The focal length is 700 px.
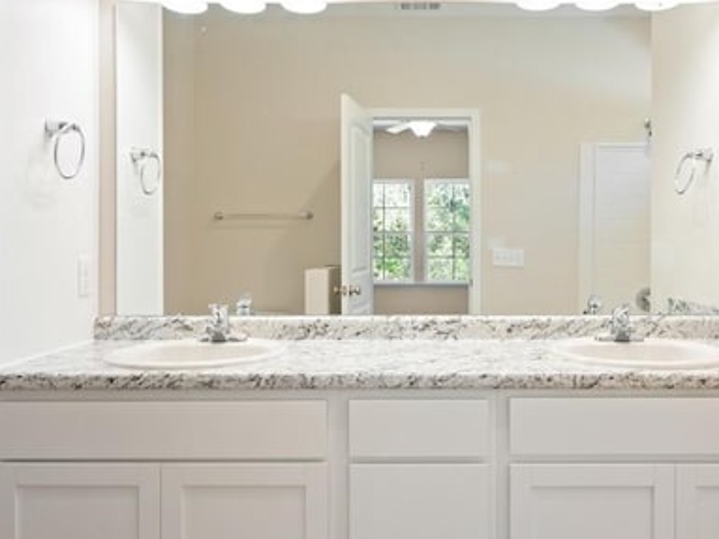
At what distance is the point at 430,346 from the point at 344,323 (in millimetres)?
313

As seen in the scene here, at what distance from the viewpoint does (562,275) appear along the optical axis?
7.39 feet

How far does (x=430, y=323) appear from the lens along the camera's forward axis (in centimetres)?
223

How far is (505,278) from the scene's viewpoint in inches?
89.5

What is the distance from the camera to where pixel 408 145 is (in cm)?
231

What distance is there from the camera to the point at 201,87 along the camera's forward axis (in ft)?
7.73

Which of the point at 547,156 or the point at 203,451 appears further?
the point at 547,156

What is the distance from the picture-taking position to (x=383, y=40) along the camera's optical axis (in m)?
2.28

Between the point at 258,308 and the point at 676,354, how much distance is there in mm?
1312

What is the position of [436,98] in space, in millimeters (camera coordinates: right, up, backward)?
(256, 563, -2279)

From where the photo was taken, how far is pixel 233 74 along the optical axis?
7.70ft

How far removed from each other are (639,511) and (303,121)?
5.03 ft

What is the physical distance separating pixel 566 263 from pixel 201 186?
1.23m

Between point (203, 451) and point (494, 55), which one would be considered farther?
point (494, 55)

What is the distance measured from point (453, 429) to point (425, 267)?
2.48 ft

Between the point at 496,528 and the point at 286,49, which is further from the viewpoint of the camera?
the point at 286,49

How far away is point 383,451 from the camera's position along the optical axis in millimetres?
1652

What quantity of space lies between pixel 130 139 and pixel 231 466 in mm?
1189

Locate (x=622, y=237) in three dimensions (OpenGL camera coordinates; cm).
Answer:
(87, 11, -225)

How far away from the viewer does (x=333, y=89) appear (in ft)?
7.60

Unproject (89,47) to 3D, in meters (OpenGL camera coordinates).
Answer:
(-0.84, 0.69, -2.25)
